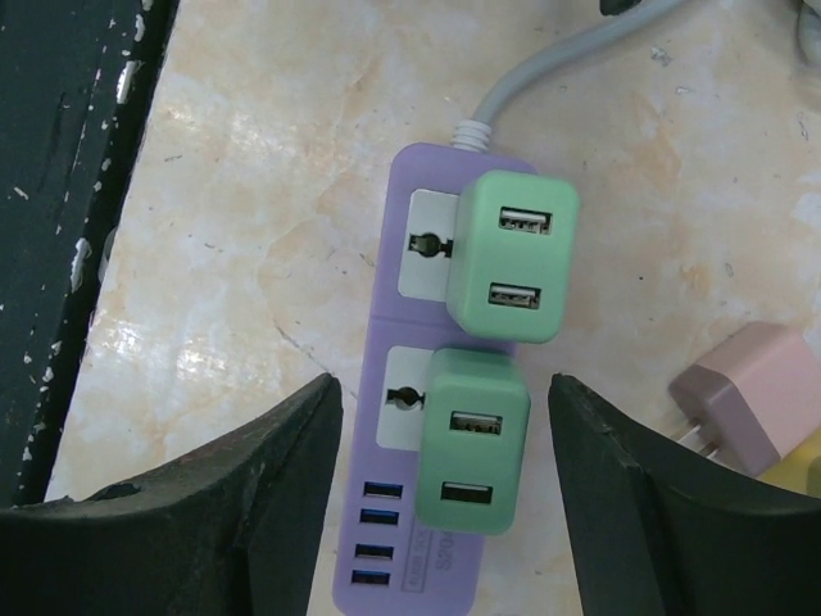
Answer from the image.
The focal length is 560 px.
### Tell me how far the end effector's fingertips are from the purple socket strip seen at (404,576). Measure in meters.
about 0.078 m

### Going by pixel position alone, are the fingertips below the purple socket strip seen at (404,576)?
nope

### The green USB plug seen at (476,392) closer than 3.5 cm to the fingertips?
yep

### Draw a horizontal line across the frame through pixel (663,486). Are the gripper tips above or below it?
above

